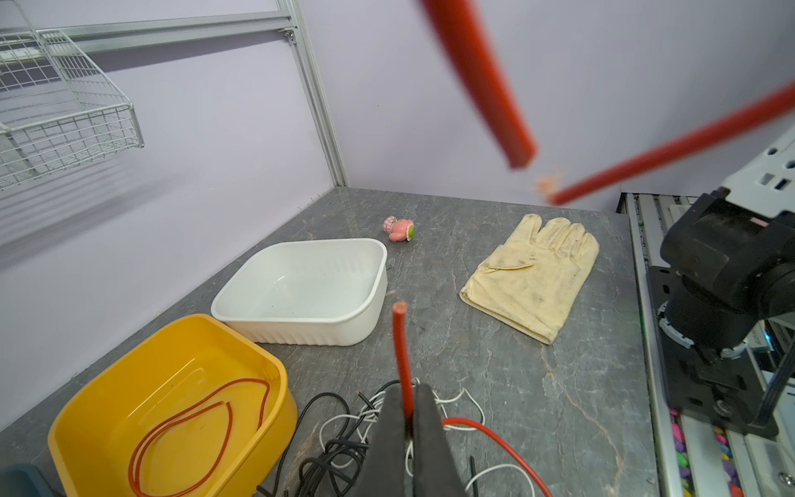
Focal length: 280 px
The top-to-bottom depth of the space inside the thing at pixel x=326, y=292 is 63mm.
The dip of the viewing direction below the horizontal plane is 35°.
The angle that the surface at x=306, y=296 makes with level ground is 2°.
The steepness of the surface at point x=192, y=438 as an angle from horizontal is 1°.
